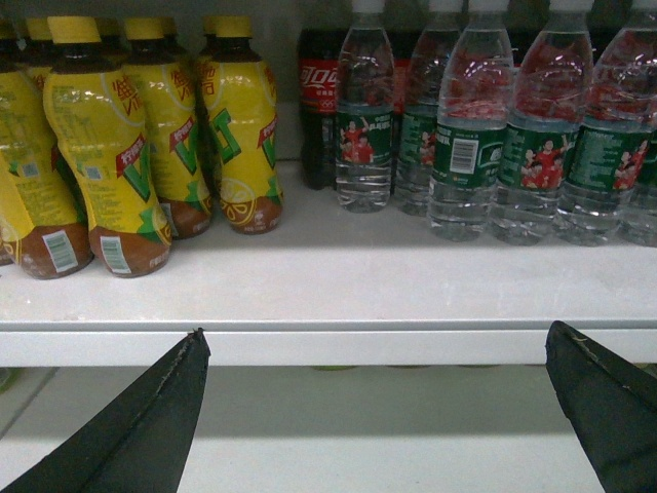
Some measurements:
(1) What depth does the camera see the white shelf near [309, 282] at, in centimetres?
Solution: ~36.6 centimetres
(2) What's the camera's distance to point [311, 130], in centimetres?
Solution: ~50.6 centimetres
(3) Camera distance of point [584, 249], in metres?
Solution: ~0.411 metres
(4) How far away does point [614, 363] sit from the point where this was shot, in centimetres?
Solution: ~8.2 centimetres
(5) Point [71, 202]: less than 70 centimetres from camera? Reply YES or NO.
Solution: YES
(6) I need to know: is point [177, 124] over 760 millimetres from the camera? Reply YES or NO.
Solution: NO
